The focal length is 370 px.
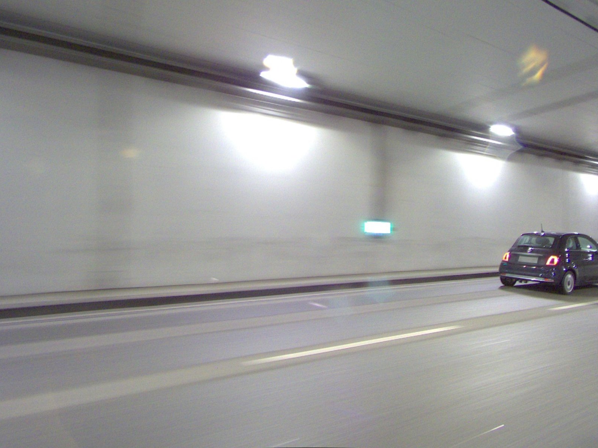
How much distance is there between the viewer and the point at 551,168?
626 inches

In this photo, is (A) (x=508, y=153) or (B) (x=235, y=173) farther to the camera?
(A) (x=508, y=153)

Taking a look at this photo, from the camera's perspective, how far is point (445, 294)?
769cm

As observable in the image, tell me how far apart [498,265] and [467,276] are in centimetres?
178

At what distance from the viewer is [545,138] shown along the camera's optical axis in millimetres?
15103

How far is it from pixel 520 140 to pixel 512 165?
1.00m

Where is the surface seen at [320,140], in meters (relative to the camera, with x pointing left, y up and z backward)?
(-0.61, 2.21, -10.16)

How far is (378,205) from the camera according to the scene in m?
11.2

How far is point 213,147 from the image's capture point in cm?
876

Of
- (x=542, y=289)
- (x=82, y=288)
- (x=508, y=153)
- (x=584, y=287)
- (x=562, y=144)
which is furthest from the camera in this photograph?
(x=562, y=144)

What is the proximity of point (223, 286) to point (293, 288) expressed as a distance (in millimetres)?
1503

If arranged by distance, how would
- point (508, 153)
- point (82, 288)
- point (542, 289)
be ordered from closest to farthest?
point (82, 288), point (542, 289), point (508, 153)

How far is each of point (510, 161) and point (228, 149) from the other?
11.5 metres

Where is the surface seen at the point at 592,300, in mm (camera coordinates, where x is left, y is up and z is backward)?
(-5972, -1499, -7282)

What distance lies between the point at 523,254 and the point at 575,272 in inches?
75.6

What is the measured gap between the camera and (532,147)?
14560mm

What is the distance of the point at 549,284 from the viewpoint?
826cm

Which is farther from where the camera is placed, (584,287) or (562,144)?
(562,144)

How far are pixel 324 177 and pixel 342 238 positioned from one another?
68.8 inches

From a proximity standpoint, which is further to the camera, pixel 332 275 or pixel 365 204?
pixel 365 204

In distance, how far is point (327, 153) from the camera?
10.3 m

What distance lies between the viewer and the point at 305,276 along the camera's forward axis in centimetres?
905

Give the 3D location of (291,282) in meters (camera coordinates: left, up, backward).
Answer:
(0.16, -1.27, -8.28)
